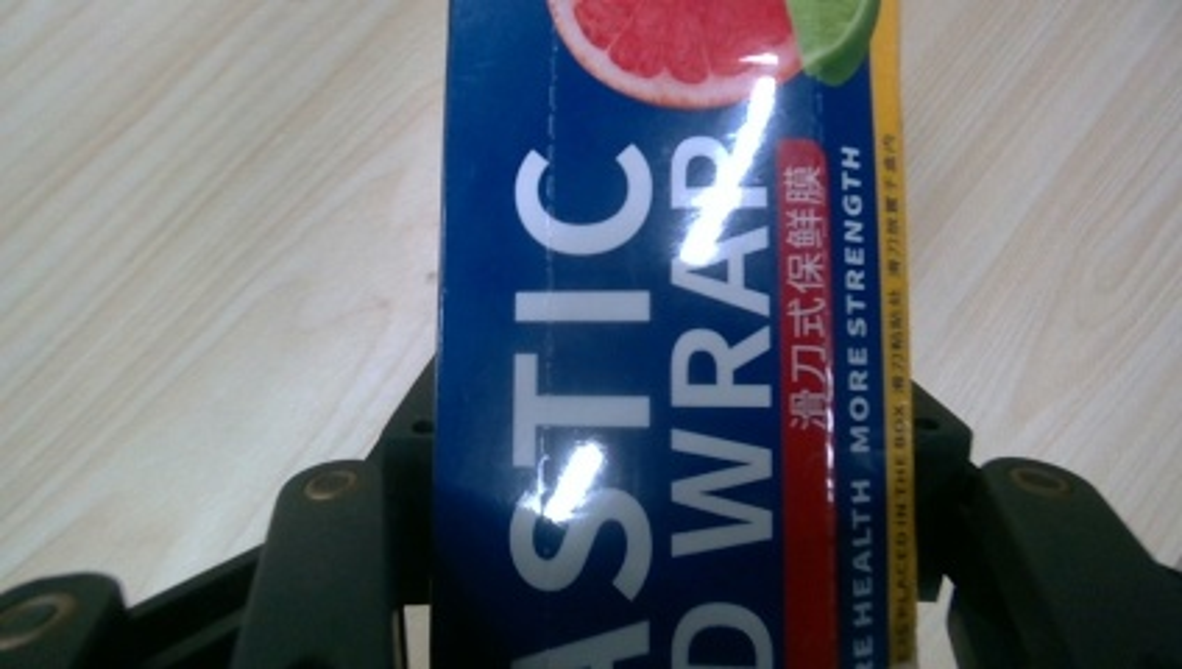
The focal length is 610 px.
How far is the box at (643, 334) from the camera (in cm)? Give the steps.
Real size ≈ 5.4 cm
Edge pixels: (441, 334), (907, 334)
Size in the image = 907 - 441 = 466 px
Distance from the camera = focal length · real size / size in the image = 610 · 5.4 / 466 = 7.1 cm
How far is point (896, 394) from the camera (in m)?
0.069
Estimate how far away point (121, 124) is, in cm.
15.7
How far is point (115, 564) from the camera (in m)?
0.154
